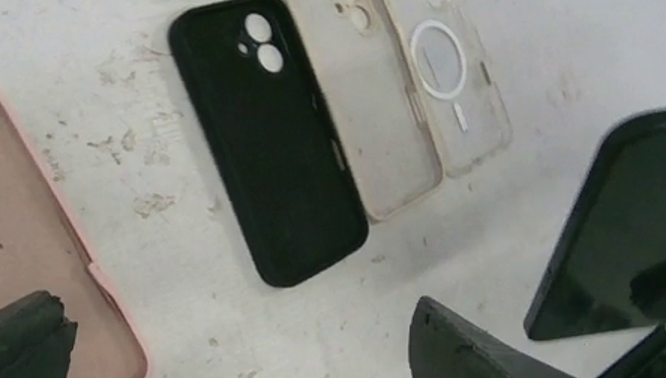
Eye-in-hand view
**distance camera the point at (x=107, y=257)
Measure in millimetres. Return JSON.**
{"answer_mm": 286}

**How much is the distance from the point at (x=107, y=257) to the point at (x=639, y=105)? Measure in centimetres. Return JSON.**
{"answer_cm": 52.4}

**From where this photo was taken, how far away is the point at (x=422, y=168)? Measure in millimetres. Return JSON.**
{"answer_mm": 427}

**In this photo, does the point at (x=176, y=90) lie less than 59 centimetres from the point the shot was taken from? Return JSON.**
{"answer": true}

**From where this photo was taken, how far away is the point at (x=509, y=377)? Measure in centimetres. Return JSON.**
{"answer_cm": 9.6}

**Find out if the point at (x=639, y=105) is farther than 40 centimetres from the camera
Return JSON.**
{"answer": true}

